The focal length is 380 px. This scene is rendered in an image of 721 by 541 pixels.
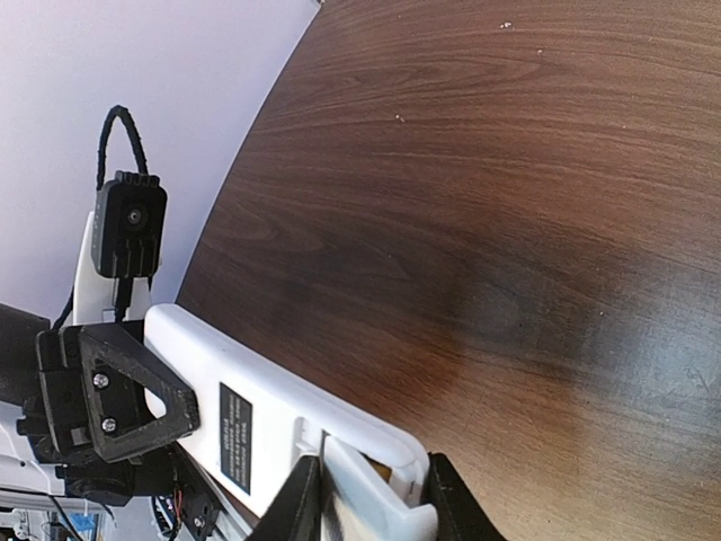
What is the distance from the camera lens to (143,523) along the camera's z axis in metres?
0.41

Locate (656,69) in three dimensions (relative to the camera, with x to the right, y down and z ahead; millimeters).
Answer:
(212, -145, 197)

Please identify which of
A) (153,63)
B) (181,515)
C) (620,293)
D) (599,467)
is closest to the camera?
(599,467)

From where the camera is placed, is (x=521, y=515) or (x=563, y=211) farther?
(x=563, y=211)

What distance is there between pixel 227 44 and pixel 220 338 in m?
0.56

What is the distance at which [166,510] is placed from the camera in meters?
0.38

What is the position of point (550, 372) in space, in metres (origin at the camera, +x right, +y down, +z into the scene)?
(0.106, 0.060, 0.198)

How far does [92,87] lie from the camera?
1.244ft

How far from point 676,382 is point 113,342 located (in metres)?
0.28

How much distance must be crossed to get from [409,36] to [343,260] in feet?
0.86

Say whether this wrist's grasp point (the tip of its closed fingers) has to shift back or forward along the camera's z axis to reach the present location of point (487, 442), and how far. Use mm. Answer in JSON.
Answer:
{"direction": "forward", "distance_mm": 114}

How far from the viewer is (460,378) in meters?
0.23

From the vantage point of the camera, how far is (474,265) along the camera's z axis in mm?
249

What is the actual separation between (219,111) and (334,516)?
581 millimetres

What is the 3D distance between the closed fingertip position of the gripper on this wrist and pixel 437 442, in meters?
0.15

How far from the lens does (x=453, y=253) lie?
262mm

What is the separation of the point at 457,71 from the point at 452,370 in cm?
25.6

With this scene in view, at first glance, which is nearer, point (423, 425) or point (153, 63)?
point (423, 425)

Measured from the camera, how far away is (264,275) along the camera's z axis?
382 millimetres

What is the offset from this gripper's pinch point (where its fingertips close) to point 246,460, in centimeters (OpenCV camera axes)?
(-3.9, 0.6, 1.4)

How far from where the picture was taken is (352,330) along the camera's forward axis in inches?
11.57

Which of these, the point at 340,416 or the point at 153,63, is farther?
the point at 153,63

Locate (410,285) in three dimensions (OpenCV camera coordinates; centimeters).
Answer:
(3.2, 1.3, 27.5)

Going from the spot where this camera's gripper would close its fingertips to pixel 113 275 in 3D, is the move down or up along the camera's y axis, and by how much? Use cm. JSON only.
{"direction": "up", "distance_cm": 5.1}

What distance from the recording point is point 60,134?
36.5cm

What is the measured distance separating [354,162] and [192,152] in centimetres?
30.4

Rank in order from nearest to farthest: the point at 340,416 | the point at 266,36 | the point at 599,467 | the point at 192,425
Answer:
the point at 340,416, the point at 192,425, the point at 599,467, the point at 266,36
